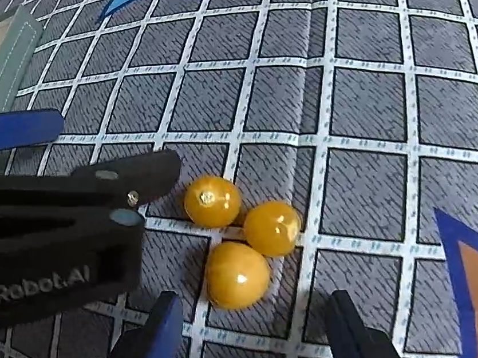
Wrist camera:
How wide must the gripper open to fit around the yellow tomato @ (x=272, y=225) (cm)? Digits only. Answer: 2.1
What gripper opening do I need for the orange-yellow fruit @ (x=211, y=199) (cm)? Digits only. Answer: 2.2
Please estimate how far the yellow tomato @ (x=272, y=225) lies from the orange-yellow fruit @ (x=211, y=199). [cm] Digits only. Answer: 2.5
